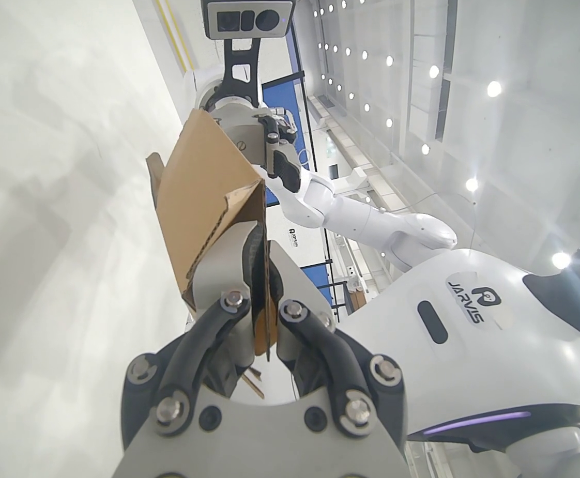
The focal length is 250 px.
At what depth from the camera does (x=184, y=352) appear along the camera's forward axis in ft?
0.221

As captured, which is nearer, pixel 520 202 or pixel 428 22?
pixel 520 202

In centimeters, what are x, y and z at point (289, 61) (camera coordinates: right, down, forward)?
(-0.4, -180.0, 249.3)

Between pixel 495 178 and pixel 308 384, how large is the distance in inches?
205.08

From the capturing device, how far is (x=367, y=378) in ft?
0.228

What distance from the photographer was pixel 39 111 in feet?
0.703

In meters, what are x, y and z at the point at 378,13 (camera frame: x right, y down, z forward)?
(1.879, -4.777, 5.211)

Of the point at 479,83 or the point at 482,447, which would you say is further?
the point at 479,83

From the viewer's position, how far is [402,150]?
586.6 centimetres

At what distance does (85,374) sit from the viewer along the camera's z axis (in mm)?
212

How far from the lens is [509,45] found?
10.635ft

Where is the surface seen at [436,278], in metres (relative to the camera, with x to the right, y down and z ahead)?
(0.234, 0.064, 0.410)

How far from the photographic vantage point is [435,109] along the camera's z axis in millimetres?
4797

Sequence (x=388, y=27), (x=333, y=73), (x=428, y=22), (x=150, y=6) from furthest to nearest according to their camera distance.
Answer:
1. (x=333, y=73)
2. (x=388, y=27)
3. (x=428, y=22)
4. (x=150, y=6)

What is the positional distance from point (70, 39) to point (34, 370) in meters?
0.382

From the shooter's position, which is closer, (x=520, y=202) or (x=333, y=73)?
(x=520, y=202)

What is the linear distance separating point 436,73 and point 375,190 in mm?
2619

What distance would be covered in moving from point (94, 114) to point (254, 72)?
0.225 m

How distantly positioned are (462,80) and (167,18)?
4.400 metres

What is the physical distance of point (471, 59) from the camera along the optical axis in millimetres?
3825

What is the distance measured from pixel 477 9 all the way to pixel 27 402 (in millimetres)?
5533

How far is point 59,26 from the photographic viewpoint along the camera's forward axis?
0.251 metres

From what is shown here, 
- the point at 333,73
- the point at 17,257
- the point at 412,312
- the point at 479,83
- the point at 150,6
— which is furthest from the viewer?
the point at 333,73
